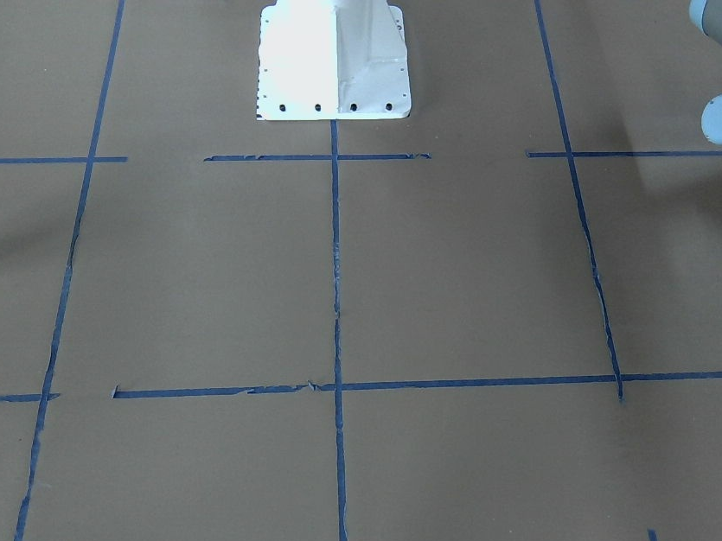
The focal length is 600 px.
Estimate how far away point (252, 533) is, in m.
0.754
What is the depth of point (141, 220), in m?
0.928
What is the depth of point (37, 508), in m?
0.753
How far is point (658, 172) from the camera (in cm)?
101.4
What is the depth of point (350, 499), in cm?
77.5
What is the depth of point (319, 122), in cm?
101.8
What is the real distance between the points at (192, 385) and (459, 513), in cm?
39.8
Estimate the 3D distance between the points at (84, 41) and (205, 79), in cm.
23.8
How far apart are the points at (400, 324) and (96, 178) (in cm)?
54.1
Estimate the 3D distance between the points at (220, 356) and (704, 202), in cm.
81.3
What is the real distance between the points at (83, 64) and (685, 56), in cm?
110.0
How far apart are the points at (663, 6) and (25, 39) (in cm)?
120.6
